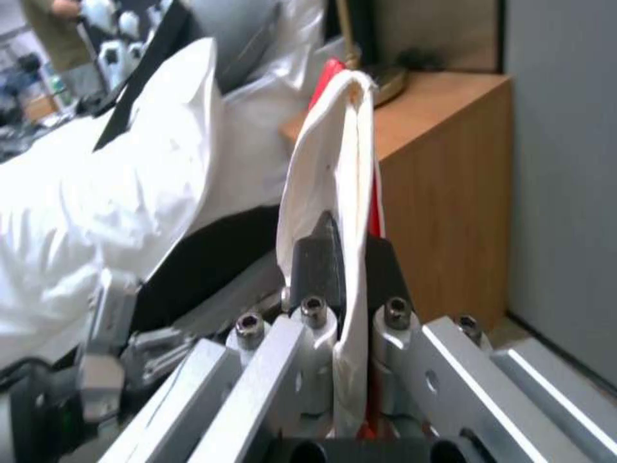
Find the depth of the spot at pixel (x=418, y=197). 53.5 cm.
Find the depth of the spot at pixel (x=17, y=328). 70.3 cm.
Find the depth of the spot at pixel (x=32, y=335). 72.3 cm.
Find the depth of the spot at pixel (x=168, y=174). 70.2 cm.
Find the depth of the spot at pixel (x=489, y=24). 56.1 cm.
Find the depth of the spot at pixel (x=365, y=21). 85.5 cm.
